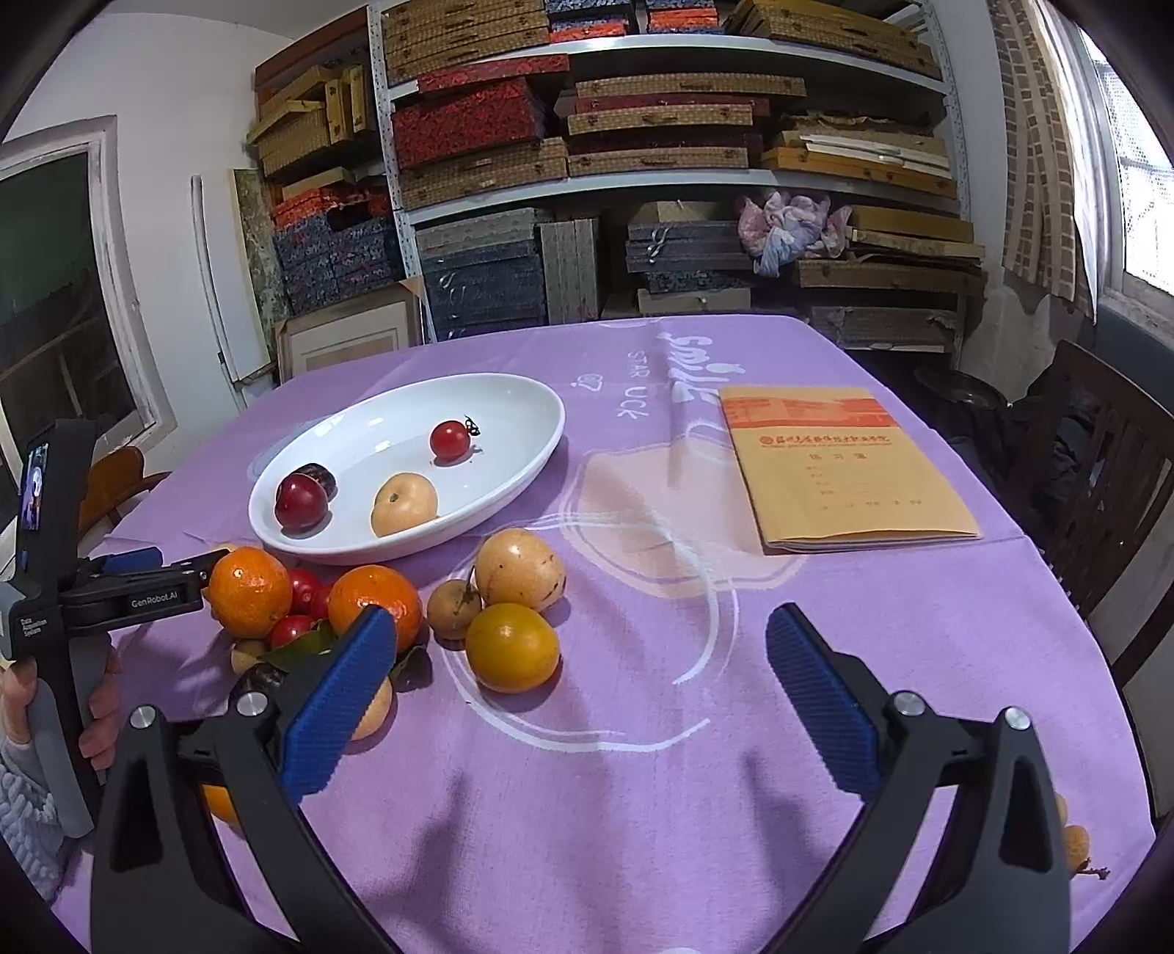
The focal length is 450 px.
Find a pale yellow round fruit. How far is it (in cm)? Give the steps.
Pixel: (515, 568)
Opposite edges: (475, 563), (565, 574)
Span in the image = √((565 − 475)² + (574 − 563)²) = 91 px
Real span ≈ 4.1 cm
Depth = focal length × real span / span in the image = 450 × 4.1 / 91 = 20.3 cm
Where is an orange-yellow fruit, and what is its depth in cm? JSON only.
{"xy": [360, 588], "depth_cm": 18.6}
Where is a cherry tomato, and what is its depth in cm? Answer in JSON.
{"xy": [450, 439], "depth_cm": 32.7}
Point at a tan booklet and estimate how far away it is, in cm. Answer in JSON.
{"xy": [833, 475], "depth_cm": 26.4}
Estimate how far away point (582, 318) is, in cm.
137.6
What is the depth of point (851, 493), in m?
0.244
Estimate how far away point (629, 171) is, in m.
1.065
